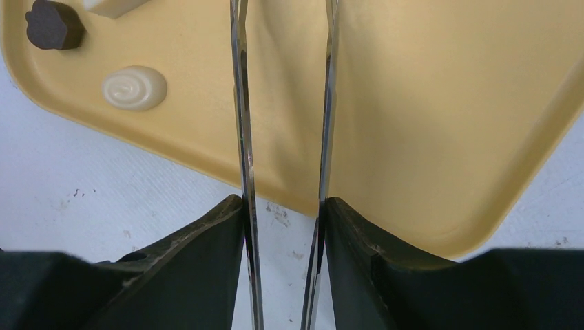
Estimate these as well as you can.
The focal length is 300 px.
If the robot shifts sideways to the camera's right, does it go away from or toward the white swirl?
away from
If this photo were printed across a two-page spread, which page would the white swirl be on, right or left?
left
